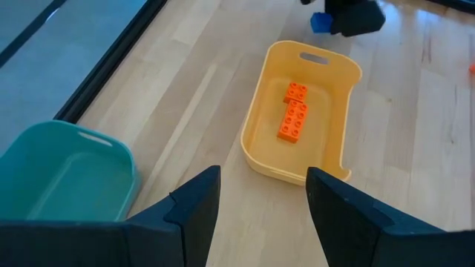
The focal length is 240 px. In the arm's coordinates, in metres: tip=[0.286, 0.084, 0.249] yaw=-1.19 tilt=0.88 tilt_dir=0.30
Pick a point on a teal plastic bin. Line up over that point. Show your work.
Teal plastic bin: at (70, 180)
Spot straight below the gripper: (230, 242)
Offset right in the image ≈ -0.233 m
Offset up in the image ≈ 0.077 m
Image right, in the arm's axes = (cos(yaw), sin(yaw)) = (cos(-1.19), sin(-1.19)) = (0.372, -0.928)
Image up, in the arm's axes = (-sin(yaw), cos(yaw)) = (0.928, 0.372)
Move = offset right * image right + offset up * image up = -0.233 * (0.372, -0.928) + 0.077 * (0.928, 0.372) = (-0.015, 0.245) m
Target = tip + move = (0.286, 0.084) + (-0.015, 0.245) = (0.271, 0.329) m
Distance to move = sqrt((-0.015)^2 + 0.245^2) = 0.245 m
Lined up already (within 0.02 m)? 0.245 >= 0.02, so no
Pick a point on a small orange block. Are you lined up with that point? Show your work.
Small orange block: at (297, 108)
Spot straight below the gripper: (230, 242)
Offset right in the image ≈ 0.105 m
Offset up in the image ≈ 0.200 m
Image right, in the arm's axes = (cos(yaw), sin(yaw)) = (cos(-1.19), sin(-1.19)) = (0.372, -0.928)
Image up, in the arm's axes = (-sin(yaw), cos(yaw)) = (0.928, 0.372)
Move = offset right * image right + offset up * image up = 0.105 * (0.372, -0.928) + 0.200 * (0.928, 0.372) = (0.225, -0.023) m
Target = tip + move = (0.286, 0.084) + (0.225, -0.023) = (0.511, 0.061) m
Distance to move = sqrt(0.225^2 + (-0.023)^2) = 0.226 m
Lined up (within 0.02 m)? 0.226 >= 0.02, so no
